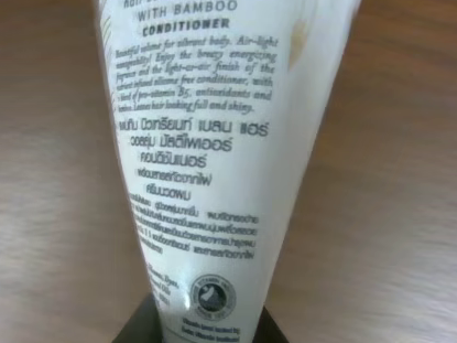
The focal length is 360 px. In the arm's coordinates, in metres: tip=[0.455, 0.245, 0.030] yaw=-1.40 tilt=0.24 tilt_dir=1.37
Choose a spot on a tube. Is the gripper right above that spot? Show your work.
Tube: pixel (221, 51)
Where the gripper would land: (220, 248)
Error right in the image ≈ 0.006 m
Error up in the image ≈ 0.065 m
Image right, in the arm's axes = (cos(yaw), sin(yaw)) = (cos(-1.40), sin(-1.40)) = (0.170, -0.985)
Image up, in the arm's axes = (-sin(yaw), cos(yaw)) = (0.985, 0.170)
Move = error right · image right + error up · image up = 0.006 · (0.170, -0.985) + 0.065 · (0.985, 0.170) = (0.065, 0.005) m
Target = tip + move = (0.455, 0.245) + (0.065, 0.005) = (0.520, 0.250) m
Distance to move = √(0.065² + 0.005²) = 0.065 m
Lined up (within 0.02 m)? 0.065 ≥ 0.02, so no
